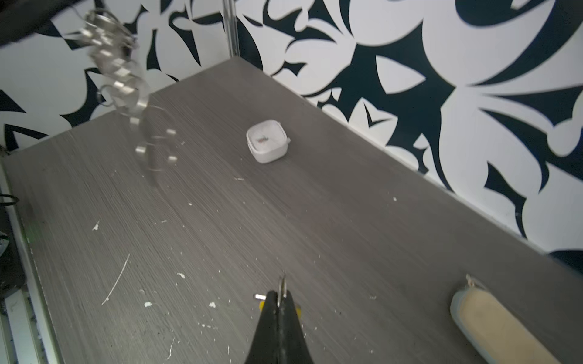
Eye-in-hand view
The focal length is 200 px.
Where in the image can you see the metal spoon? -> I don't see a metal spoon.
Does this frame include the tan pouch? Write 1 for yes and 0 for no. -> 1
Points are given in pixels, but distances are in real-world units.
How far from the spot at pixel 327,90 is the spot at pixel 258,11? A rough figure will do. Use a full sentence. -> The real-world distance between the spot at pixel 258,11 and the spot at pixel 327,90 is approximately 33 centimeters.
